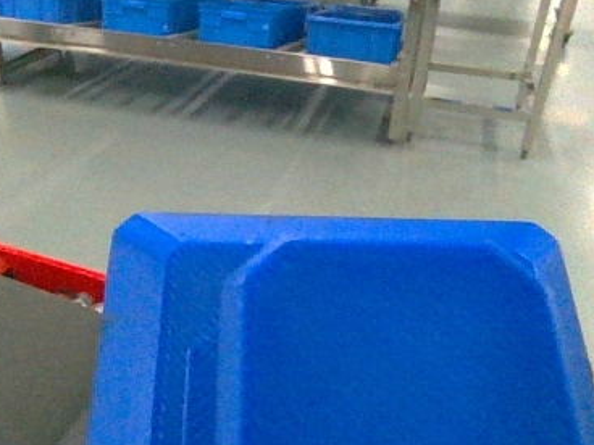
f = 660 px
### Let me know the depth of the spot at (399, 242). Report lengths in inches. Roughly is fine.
3 in

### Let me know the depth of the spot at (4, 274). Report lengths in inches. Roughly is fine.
19 in

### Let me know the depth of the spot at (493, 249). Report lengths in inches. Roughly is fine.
3 in

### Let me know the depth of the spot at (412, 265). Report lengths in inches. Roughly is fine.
3 in

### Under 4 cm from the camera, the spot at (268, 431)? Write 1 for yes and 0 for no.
0

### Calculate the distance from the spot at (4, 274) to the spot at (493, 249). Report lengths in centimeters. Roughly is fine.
47 cm

